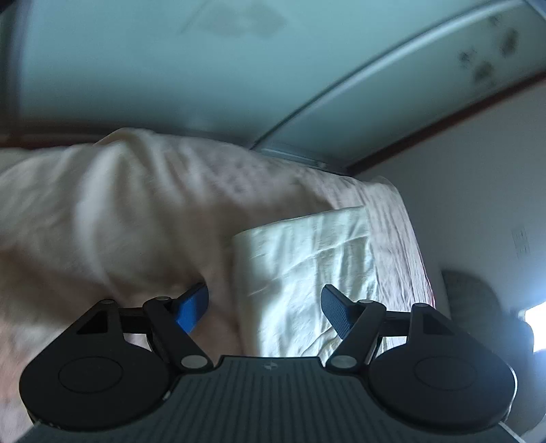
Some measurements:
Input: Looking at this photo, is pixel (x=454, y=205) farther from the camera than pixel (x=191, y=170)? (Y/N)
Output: Y
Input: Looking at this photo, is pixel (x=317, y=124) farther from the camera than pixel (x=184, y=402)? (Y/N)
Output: Y
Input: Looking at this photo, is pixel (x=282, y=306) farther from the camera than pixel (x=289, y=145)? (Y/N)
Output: N
